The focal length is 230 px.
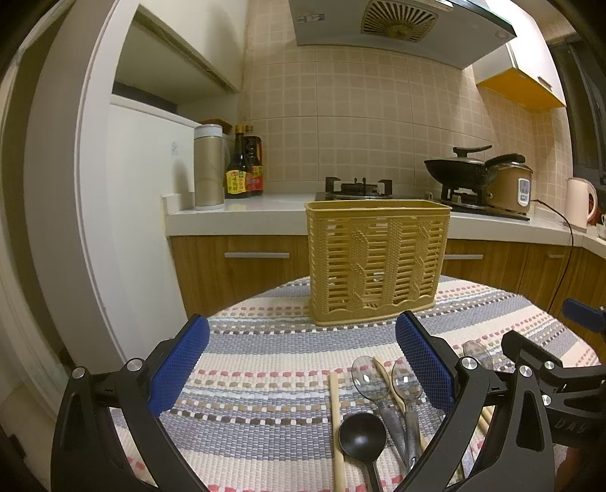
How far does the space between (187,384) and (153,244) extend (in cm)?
35.2

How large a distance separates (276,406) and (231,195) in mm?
730

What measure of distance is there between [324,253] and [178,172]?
47.3 centimetres

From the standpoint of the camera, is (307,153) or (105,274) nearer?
(105,274)

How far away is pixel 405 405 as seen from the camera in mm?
154

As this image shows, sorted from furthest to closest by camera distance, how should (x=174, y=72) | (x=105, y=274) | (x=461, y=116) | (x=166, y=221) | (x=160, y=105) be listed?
(x=461, y=116) → (x=160, y=105) → (x=174, y=72) → (x=166, y=221) → (x=105, y=274)

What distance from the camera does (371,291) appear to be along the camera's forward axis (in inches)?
10.47

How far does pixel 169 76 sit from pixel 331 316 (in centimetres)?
92.2

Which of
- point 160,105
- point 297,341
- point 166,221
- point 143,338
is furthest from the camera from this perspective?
point 160,105

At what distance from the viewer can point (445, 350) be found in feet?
0.228

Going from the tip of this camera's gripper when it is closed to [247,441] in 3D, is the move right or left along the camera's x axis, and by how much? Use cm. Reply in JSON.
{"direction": "left", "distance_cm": 4.2}

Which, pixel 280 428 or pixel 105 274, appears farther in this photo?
pixel 105 274

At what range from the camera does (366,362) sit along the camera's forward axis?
8.36 inches

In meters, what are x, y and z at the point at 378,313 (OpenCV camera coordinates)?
(0.096, 0.079, 0.278)

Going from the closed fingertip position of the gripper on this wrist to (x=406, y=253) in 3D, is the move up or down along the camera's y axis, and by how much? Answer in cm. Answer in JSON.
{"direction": "up", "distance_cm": 3.2}

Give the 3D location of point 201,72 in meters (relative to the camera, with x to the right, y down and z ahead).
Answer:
(-0.363, -0.642, 0.593)

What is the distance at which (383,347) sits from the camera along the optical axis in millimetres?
232

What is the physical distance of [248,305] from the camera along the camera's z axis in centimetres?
32.4

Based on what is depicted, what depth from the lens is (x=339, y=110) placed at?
0.880 metres

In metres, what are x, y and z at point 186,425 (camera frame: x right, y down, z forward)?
(-0.097, 0.147, 0.136)

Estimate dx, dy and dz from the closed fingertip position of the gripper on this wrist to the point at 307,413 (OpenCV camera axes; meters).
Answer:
(0.004, 0.101, 0.029)

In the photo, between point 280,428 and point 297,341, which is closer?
point 280,428

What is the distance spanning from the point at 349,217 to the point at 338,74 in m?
0.971

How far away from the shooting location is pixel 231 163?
0.745 m

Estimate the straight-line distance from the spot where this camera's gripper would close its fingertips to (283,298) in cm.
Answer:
22.0

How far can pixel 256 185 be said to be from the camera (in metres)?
0.852

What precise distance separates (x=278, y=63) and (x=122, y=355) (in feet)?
3.938
